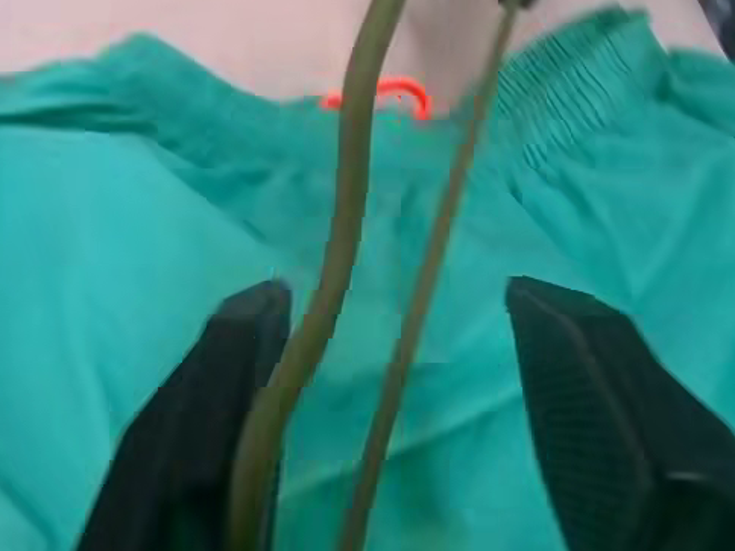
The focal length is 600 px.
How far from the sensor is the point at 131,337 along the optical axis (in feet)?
0.543

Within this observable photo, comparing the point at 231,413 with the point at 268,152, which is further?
the point at 268,152

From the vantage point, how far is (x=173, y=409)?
6.6 cm

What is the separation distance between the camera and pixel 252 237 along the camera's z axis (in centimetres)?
18.2

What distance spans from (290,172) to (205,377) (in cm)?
14.8

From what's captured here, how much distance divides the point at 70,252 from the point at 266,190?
6.6cm

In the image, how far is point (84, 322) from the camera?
0.169 meters

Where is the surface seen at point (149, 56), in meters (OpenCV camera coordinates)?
(-0.081, -0.081, 0.215)

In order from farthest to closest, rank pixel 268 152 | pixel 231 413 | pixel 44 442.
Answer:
1. pixel 268 152
2. pixel 44 442
3. pixel 231 413

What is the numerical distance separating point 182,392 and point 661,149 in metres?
0.179

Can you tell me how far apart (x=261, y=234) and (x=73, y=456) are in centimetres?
8.3

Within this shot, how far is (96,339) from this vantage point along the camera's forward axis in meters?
0.167

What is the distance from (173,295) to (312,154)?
7.5 cm

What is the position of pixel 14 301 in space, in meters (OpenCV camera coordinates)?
(-0.104, 0.008, 0.173)

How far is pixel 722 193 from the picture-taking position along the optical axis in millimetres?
187

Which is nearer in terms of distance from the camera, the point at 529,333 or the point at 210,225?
the point at 529,333

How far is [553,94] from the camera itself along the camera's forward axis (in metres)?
0.203

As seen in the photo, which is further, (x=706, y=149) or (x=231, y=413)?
(x=706, y=149)

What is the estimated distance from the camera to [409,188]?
201 millimetres

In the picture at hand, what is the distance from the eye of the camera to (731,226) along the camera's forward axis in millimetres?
186

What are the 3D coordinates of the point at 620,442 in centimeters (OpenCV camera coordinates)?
(2.7, 1.8, 6.5)

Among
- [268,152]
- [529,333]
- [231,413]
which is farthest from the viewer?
[268,152]

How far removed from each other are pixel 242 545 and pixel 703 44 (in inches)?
10.84
